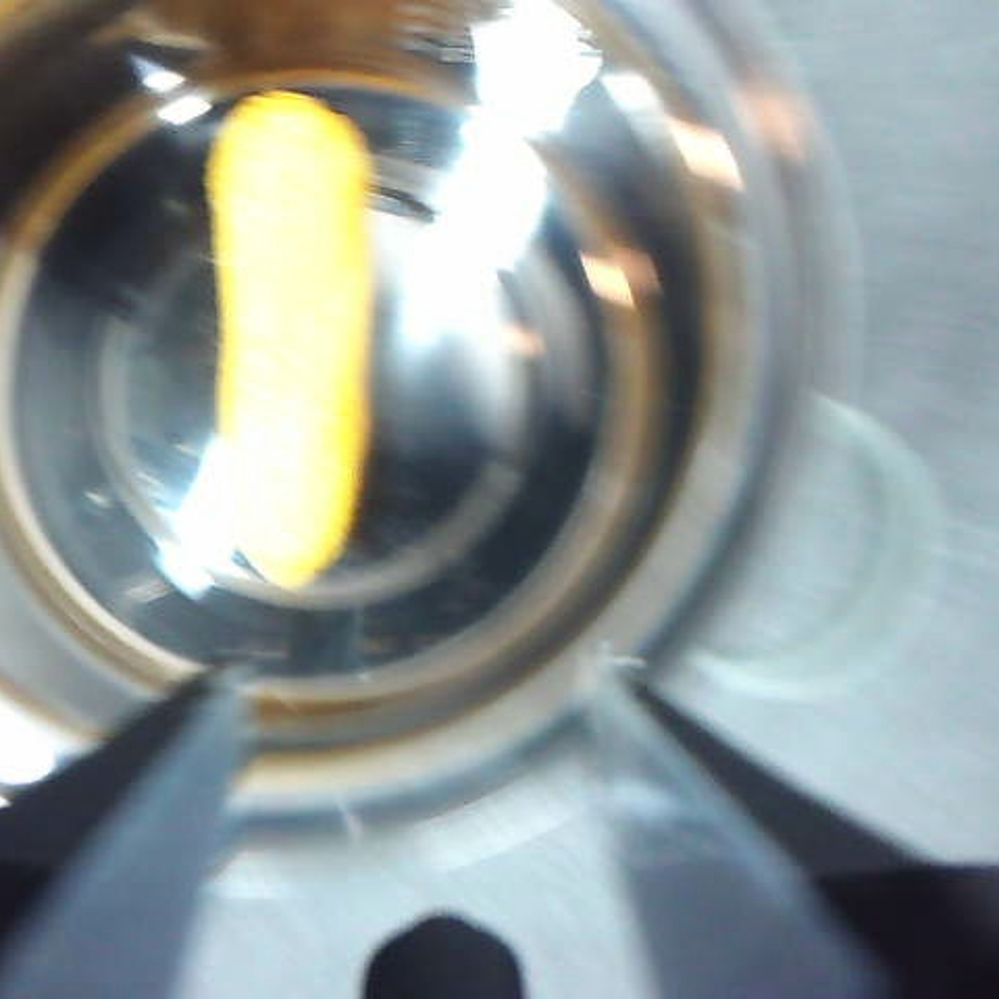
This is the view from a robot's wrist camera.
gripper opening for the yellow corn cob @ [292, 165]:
4 centimetres
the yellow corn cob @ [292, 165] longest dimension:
14 centimetres
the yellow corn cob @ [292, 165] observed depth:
26 centimetres
